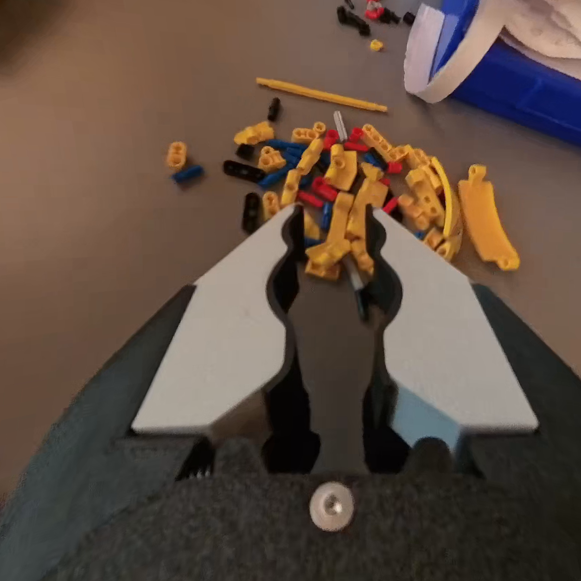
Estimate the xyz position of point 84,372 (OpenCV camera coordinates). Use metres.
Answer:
(-0.080, 0.031, 0.168)

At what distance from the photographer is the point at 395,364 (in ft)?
0.242

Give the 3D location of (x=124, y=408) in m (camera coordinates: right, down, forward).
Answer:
(-0.028, 0.020, 0.073)

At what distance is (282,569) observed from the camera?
0.049m

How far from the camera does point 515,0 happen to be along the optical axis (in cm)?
22.2

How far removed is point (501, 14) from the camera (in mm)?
190

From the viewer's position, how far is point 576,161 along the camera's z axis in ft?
0.818

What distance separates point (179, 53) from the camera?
0.230 metres

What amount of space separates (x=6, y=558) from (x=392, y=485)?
51 mm

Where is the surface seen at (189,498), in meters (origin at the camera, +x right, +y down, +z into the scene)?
(-0.013, 0.027, 0.056)

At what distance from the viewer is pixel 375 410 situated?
16.4 cm

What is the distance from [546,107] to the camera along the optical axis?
217 millimetres

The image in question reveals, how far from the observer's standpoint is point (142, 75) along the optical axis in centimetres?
22.0
